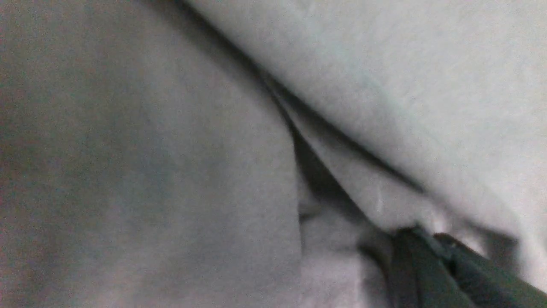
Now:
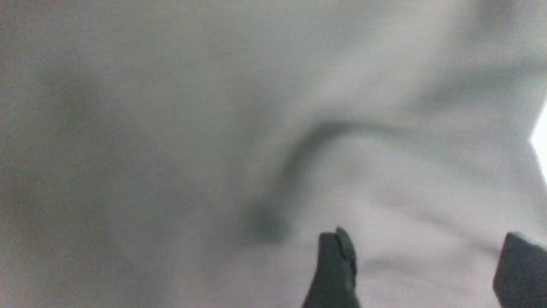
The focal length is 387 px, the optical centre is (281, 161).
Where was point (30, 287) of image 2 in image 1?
out of view
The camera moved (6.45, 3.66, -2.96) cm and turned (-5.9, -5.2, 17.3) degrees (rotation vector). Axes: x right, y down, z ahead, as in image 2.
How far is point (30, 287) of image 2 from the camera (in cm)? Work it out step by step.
Match in image 1: out of view, so can't triangulate
Depth by eye ≈ 12.7 cm
